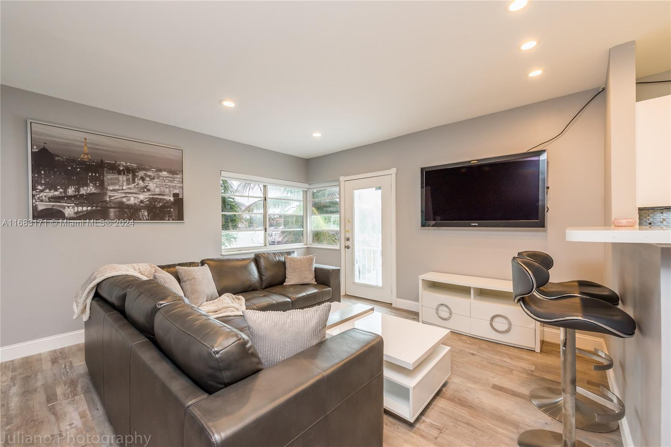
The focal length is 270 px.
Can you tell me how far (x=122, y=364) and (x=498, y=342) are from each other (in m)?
3.19

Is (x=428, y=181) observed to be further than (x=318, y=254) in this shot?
No

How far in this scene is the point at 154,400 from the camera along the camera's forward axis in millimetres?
1000

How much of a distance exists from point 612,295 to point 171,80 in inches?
148

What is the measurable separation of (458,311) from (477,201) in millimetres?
1325

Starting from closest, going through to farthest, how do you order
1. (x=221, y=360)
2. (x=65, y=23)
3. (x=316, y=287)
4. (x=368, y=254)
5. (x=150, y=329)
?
1. (x=221, y=360)
2. (x=150, y=329)
3. (x=65, y=23)
4. (x=316, y=287)
5. (x=368, y=254)

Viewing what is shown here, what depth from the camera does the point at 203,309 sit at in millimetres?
2518

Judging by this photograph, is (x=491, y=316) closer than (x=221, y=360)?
No

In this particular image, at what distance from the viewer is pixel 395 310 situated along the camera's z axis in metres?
3.92

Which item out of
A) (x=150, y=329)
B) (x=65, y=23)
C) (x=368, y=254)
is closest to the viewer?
(x=150, y=329)

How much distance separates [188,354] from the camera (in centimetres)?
99

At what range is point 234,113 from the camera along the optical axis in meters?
3.16

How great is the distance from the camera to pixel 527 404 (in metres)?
1.87

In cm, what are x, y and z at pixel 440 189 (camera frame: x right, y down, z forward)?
(138, -45, 357)

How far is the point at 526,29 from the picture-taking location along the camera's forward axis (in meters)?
1.83

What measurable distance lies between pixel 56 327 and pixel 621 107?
542 cm

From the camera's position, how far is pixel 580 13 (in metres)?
1.69

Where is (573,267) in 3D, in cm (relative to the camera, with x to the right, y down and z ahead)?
(243, 45, 276)

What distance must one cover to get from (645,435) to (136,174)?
14.9 ft

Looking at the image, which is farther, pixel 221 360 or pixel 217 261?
pixel 217 261

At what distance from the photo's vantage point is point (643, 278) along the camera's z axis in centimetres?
132

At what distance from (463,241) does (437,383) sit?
6.43 feet

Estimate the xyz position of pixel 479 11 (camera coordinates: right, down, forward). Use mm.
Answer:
(886, -1303, 1660)
